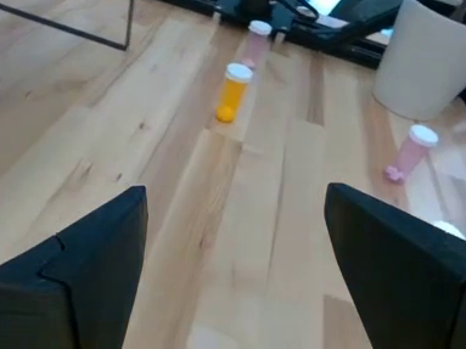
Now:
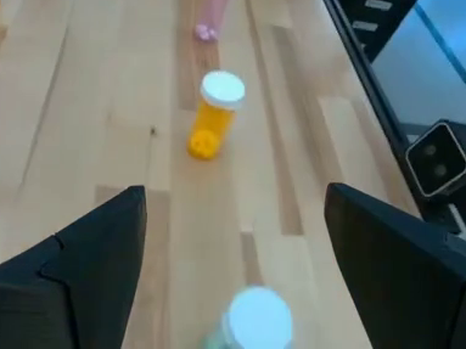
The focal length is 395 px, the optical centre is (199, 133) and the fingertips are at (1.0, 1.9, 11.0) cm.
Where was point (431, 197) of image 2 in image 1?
out of view
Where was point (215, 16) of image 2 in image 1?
[403, 162]
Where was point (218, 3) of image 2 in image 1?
[416, 153]
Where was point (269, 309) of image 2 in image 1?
out of view
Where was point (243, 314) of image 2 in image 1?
out of view
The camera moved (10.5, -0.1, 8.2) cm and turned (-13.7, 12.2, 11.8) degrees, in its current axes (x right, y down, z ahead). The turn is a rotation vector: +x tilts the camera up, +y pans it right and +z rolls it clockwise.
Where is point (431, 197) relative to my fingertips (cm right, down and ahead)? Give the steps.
Same point in image 1: out of view, so can't triangulate
Depth ~ 28.1 cm
Right of the camera = (x - centre x) * depth / focal length = (431 - 199) * 28.1 / 395 = 16.5 cm
Down from the camera = (y - centre y) * depth / focal length = (197 - 133) * 28.1 / 395 = 4.6 cm
Offset = (right, down, depth) - fingertips = (16.5, 4.6, 28.1) - (1.0, 1.9, 11.0) = (15.5, 2.7, 17.1) cm
Between the fingers? no
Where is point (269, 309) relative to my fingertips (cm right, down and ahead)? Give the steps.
Same point in image 1: out of view, so can't triangulate
Depth ~ 15.7 cm
Right of the camera = (x - centre x) * depth / focal length = (269 - 199) * 15.7 / 395 = 2.8 cm
Down from the camera = (y - centre y) * depth / focal length = (309 - 133) * 15.7 / 395 = 7.0 cm
Offset = (right, down, depth) - fingertips = (2.8, 7.0, 15.7) - (1.0, 1.9, 11.0) = (1.8, 5.1, 4.7) cm
Between the fingers? no
